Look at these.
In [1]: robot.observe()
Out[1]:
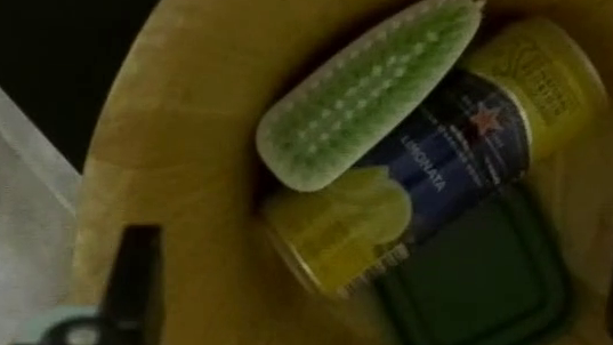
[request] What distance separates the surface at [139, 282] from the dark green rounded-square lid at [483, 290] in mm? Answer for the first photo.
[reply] The straight-line distance between the surface at [139, 282] and the dark green rounded-square lid at [483, 290] is 300mm.
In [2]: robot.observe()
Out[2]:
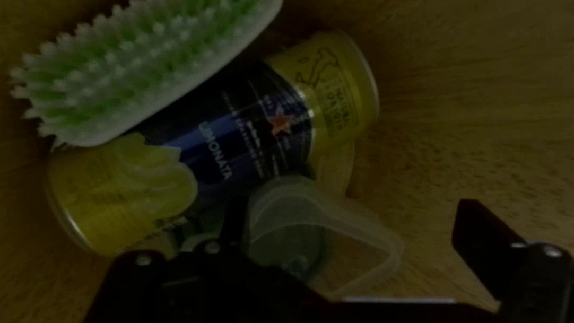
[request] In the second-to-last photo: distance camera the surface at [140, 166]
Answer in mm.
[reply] The surface at [140, 166] lies at roughly 249mm from the camera.
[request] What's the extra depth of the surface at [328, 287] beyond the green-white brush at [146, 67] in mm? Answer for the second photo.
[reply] Taking the green-white brush at [146, 67] as the reference, the surface at [328, 287] is farther away by 99mm.
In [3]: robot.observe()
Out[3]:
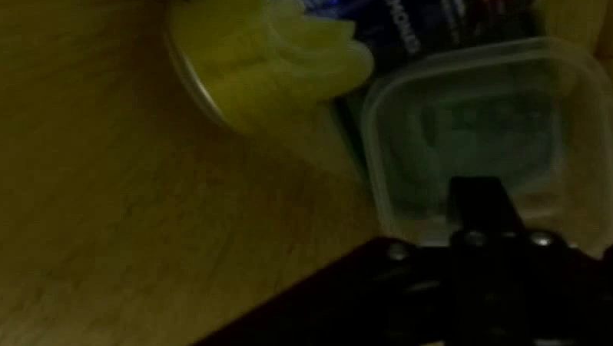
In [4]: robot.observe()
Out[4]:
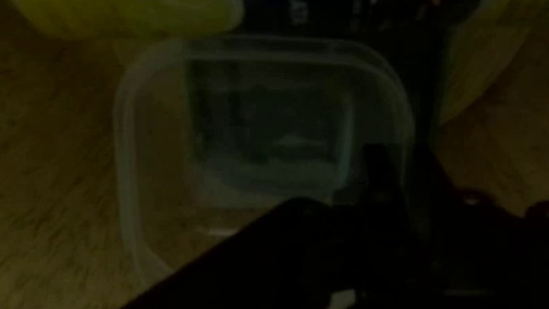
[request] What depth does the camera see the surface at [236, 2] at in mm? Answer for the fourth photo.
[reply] The camera is separated from the surface at [236, 2] by 112mm.
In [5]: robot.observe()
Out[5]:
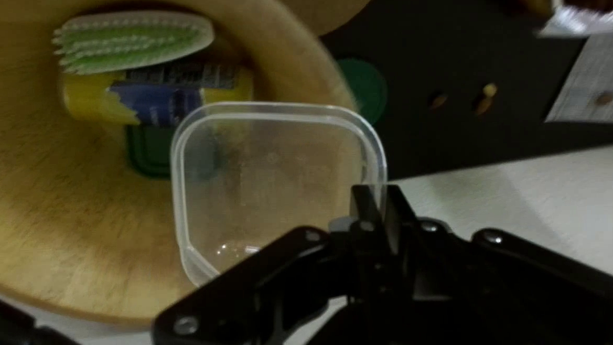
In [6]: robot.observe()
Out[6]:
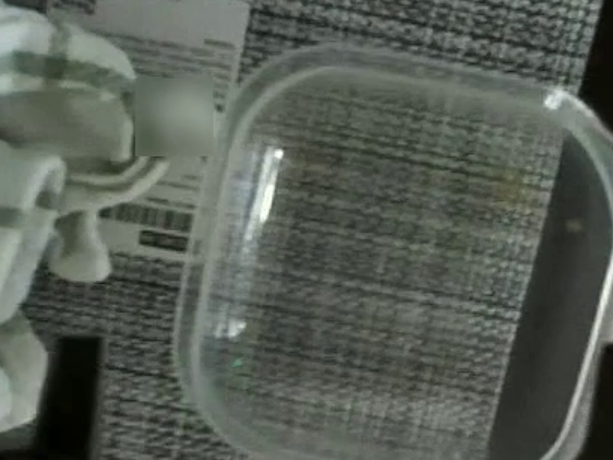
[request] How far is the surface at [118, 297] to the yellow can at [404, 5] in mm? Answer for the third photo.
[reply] The yellow can at [404, 5] lies at a distance from the surface at [118, 297] of about 124mm.
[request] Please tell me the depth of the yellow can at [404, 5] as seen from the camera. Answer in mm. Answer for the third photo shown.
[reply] The photo places the yellow can at [404, 5] at a depth of 160mm.
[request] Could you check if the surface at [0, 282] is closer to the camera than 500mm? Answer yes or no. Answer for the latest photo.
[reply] yes
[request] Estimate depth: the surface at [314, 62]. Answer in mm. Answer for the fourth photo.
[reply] The distance between the lens and the surface at [314, 62] is 166mm.
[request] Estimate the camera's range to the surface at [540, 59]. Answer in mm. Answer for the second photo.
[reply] The z-distance from the camera to the surface at [540, 59] is 149mm.
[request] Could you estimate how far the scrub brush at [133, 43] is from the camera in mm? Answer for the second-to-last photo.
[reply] Measured from the camera, the scrub brush at [133, 43] is 264mm away.
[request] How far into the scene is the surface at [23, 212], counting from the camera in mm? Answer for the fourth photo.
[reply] The range from the camera to the surface at [23, 212] is 161mm.
